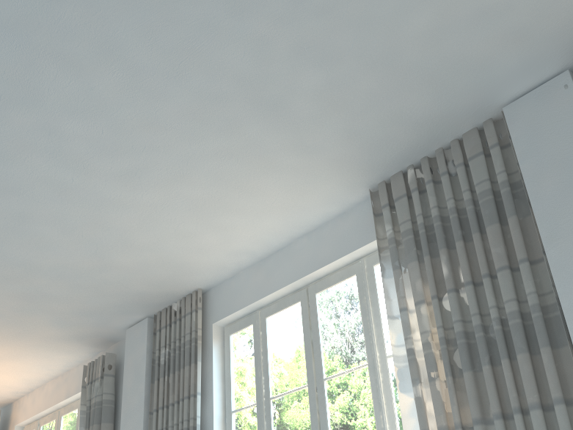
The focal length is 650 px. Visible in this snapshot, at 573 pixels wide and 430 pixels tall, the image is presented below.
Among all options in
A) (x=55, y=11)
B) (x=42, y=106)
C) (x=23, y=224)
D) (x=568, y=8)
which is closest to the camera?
(x=55, y=11)

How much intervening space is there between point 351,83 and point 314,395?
2.07 m

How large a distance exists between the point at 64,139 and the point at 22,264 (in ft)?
5.40

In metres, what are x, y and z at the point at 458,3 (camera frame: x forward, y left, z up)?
(2.91, -0.76, 0.93)

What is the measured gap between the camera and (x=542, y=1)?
294 centimetres

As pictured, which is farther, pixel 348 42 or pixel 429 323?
pixel 429 323

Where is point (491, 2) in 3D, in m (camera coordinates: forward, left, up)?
(2.92, -0.90, 0.94)

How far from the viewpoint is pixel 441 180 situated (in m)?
3.84

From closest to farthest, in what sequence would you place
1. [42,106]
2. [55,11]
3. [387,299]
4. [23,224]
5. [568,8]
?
[55,11]
[568,8]
[42,106]
[387,299]
[23,224]

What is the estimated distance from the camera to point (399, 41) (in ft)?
10.1

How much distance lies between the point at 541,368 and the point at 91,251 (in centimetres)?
309

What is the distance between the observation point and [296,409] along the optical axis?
4340 mm

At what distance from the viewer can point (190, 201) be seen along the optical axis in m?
4.17

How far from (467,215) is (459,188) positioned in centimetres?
23

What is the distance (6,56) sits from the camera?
2.98 m

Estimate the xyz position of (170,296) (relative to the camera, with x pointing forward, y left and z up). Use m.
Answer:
(5.44, 0.98, -0.69)

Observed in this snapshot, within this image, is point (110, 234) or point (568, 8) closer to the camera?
point (568, 8)

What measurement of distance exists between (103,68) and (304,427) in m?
2.58

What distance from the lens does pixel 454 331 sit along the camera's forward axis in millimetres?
3452

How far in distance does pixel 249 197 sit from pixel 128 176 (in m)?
0.78

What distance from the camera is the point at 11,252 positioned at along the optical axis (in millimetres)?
4598

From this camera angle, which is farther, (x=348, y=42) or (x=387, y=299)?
(x=387, y=299)

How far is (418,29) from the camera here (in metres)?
3.03
